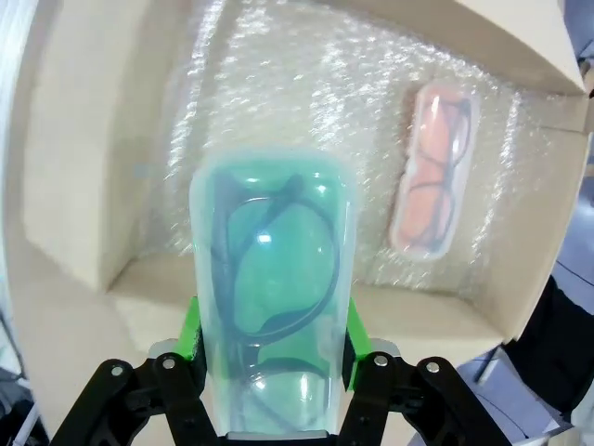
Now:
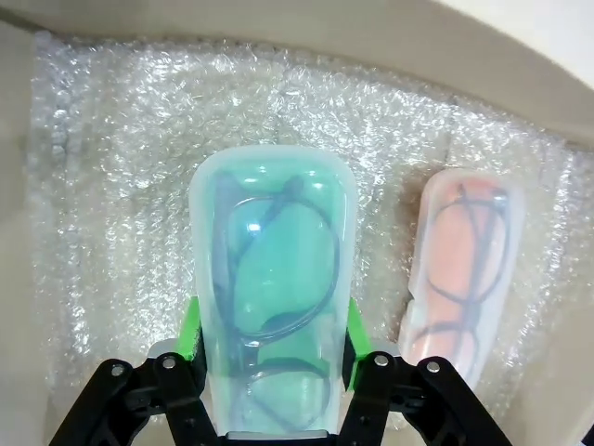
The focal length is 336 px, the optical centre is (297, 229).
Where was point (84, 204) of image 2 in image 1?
[207, 75]
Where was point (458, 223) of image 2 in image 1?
[440, 113]
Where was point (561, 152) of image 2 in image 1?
[511, 89]
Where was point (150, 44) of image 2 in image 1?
out of view
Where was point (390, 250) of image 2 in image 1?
[397, 129]
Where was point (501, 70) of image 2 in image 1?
[462, 25]
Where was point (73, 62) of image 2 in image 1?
out of view
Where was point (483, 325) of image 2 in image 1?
[458, 184]
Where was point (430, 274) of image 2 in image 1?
[422, 141]
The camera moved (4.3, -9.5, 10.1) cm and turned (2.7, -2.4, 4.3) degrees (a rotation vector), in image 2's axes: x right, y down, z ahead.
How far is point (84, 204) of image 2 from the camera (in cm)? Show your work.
Same point in image 1: (207, 75)
Lens distortion: too large to triangulate
Depth ≈ 15.7 cm
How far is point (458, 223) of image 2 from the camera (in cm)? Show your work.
Same point in image 1: (440, 113)
Lens distortion: too large to triangulate
Depth ≈ 16.1 cm
